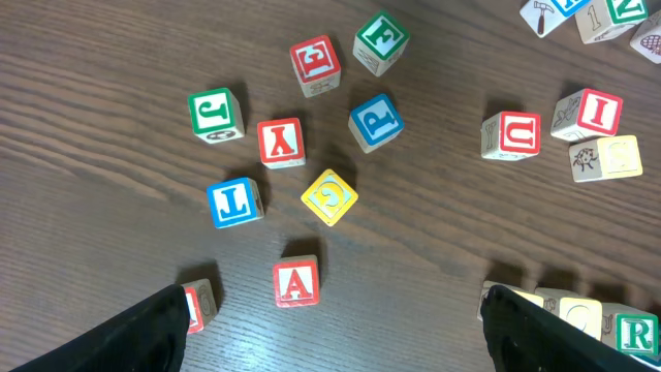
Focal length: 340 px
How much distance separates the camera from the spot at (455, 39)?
About 27.8 centimetres
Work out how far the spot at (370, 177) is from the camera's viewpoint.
About 26.7 centimetres
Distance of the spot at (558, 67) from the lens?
About 27.8 centimetres
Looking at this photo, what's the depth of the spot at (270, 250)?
About 26.1 centimetres
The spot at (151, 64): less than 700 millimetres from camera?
Yes
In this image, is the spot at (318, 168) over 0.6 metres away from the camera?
No
